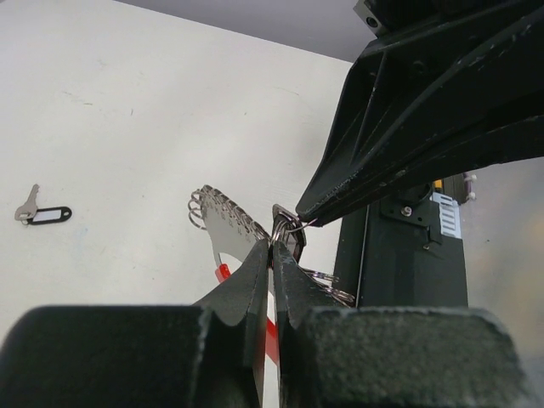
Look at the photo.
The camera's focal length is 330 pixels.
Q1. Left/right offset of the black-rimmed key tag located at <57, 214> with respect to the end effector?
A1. 26.0 centimeters to the left

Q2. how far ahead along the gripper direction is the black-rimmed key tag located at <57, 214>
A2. About 16.5 centimeters

